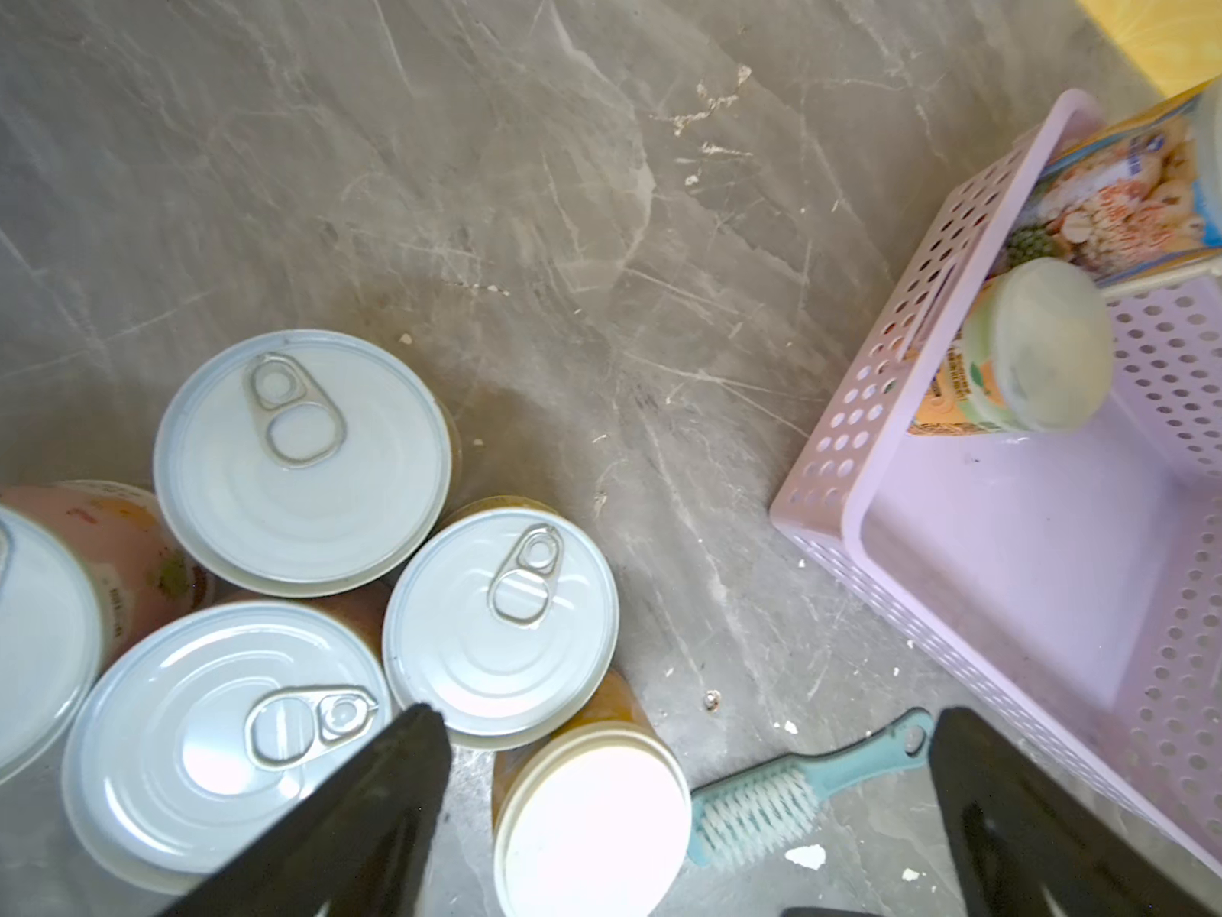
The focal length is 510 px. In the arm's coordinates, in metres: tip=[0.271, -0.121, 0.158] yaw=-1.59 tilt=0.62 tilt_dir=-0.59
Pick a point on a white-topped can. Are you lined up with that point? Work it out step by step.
White-topped can: at (590, 826)
Going straight down, the gripper lands at: (587, 607)
Offset right in the image: about -0.002 m
Offset up in the image: about -0.062 m
Image right, in the arm's axes = (cos(yaw), sin(yaw)) = (cos(-1.59), sin(-1.59)) = (-0.019, -1.000)
Image up, in the arm's axes = (-sin(yaw), cos(yaw)) = (1.000, -0.019)
Move = offset right * image right + offset up * image up = -0.002 * (-0.019, -1.000) + (-0.062) * (1.000, -0.019) = (-0.062, 0.003) m
Goal = tip + move = (0.271, -0.121) + (-0.062, 0.003) = (0.209, -0.118) m
Length of the move = sqrt((-0.062)^2 + 0.003^2) = 0.062 m
Lined up (within 0.02 m)? 0.062 >= 0.02, so no
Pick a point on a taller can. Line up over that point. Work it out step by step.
Taller can: at (1182, 174)
Going straight down, the gripper lands at: (587, 607)
Offset right in the image: about 0.219 m
Offset up in the image: about 0.152 m
Image right, in the arm's axes = (cos(yaw), sin(yaw)) = (cos(-1.59), sin(-1.59)) = (-0.019, -1.000)
Image up, in the arm's axes = (-sin(yaw), cos(yaw)) = (1.000, -0.019)
Move = offset right * image right + offset up * image up = 0.219 * (-0.019, -1.000) + 0.152 * (1.000, -0.019) = (0.148, -0.222) m
Goal = tip + move = (0.271, -0.121) + (0.148, -0.222) = (0.419, -0.343) m
Length of the move = sqrt(0.148^2 + (-0.222)^2) = 0.267 m
Lined up to begin with (within 0.02 m)? 0.267 >= 0.02, so no
